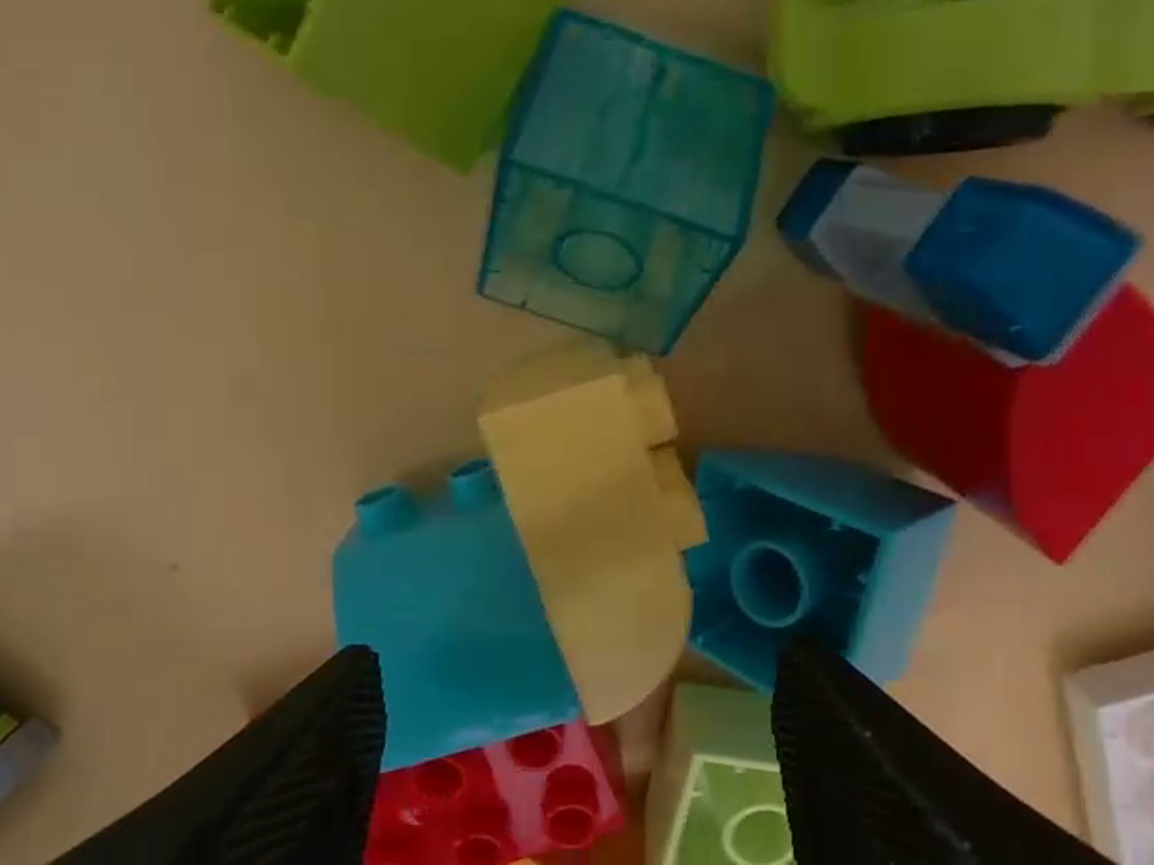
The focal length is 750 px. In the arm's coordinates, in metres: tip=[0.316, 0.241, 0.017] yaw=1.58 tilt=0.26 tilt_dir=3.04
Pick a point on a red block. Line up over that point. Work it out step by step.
Red block: pixel (487, 796)
Where the gripper would land: (579, 645)
Gap right in the picture ≈ -0.014 m
Gap up in the picture ≈ -0.032 m
Picture right, in the arm's axes = (cos(yaw), sin(yaw)) = (cos(1.58), sin(1.58)) = (-0.009, 1.000)
Picture up, in the arm's axes = (-sin(yaw), cos(yaw)) = (-1.000, -0.009)
Move = gap right * picture right + gap up * picture up = -0.014 * (-0.009, 1.000) + (-0.032) * (-1.000, -0.009) = (0.032, -0.014) m
New position = tip + move = (0.316, 0.241) + (0.032, -0.014) = (0.348, 0.227) m
Length of the move = sqrt(0.032^2 + (-0.014)^2) = 0.035 m
Lined up before moving (within 0.02 m)? 0.035 >= 0.02, so no
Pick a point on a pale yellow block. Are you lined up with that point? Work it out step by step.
Pale yellow block: pixel (595, 530)
Where the gripper would land: (579, 645)
Gap right in the picture ≈ 0.002 m
Gap up in the picture ≈ 0.017 m
Picture right, in the arm's axes = (cos(yaw), sin(yaw)) = (cos(1.58), sin(1.58)) = (-0.009, 1.000)
Picture up, in the arm's axes = (-sin(yaw), cos(yaw)) = (-1.000, -0.009)
Move = gap right * picture right + gap up * picture up = 0.002 * (-0.009, 1.000) + 0.017 * (-1.000, -0.009) = (-0.017, 0.002) m
New position = tip + move = (0.316, 0.241) + (-0.017, 0.002) = (0.299, 0.243) m
Length of the move = sqrt((-0.017)^2 + 0.002^2) = 0.017 m
Lined up (within 0.02 m)? 0.017 < 0.02, so yes
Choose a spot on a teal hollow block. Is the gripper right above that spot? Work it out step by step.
Teal hollow block: pixel (811, 559)
Where the gripper would land: (579, 645)
Gap right in the picture ≈ 0.036 m
Gap up in the picture ≈ 0.009 m
Picture right, in the arm's axes = (cos(yaw), sin(yaw)) = (cos(1.58), sin(1.58)) = (-0.009, 1.000)
Picture up, in the arm's axes = (-sin(yaw), cos(yaw)) = (-1.000, -0.009)
Move = gap right * picture right + gap up * picture up = 0.036 * (-0.009, 1.000) + 0.009 * (-1.000, -0.009) = (-0.009, 0.036) m
New position = tip + move = (0.316, 0.241) + (-0.009, 0.036) = (0.307, 0.277) m
Length of the move = sqrt((-0.009)^2 + 0.036^2) = 0.037 m
Lined up (within 0.02 m)? 0.037 >= 0.02, so no
